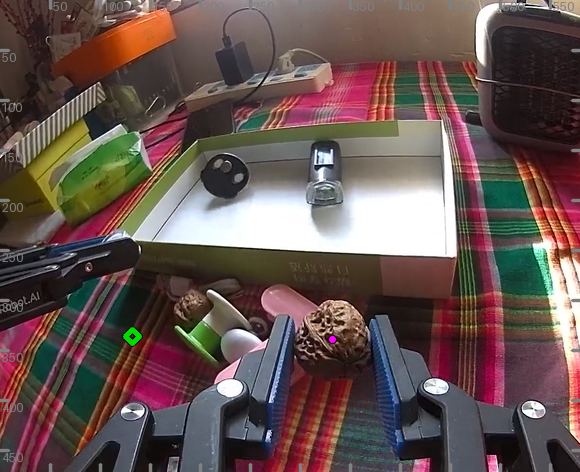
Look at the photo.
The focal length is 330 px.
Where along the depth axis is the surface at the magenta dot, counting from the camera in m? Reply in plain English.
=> The distance from the camera to the surface at the magenta dot is 0.104 m.
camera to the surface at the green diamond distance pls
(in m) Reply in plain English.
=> In camera coordinates, the surface at the green diamond has a depth of 0.209 m.
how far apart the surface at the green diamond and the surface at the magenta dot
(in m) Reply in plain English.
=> The segment joining the surface at the green diamond and the surface at the magenta dot has a length of 0.170 m.
